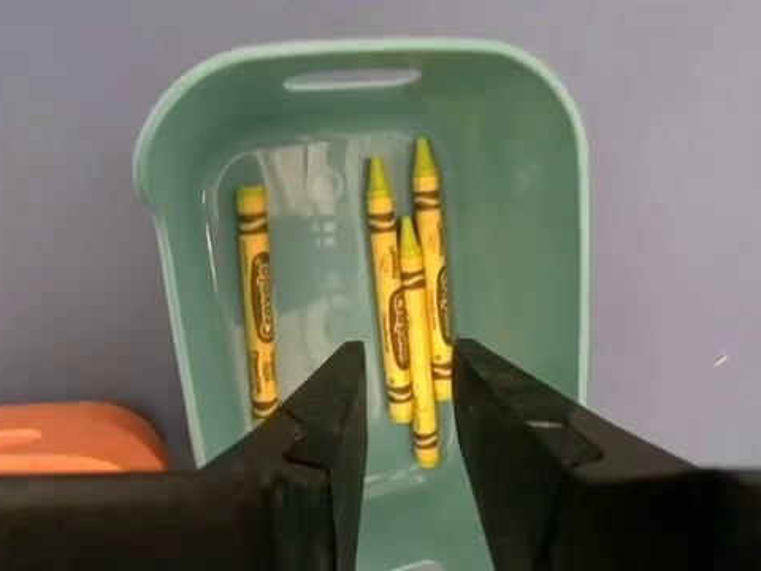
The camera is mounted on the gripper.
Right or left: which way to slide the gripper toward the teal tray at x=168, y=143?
Confirmed: left.
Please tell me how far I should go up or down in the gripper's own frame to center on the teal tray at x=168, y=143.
It's 4.6 cm up.
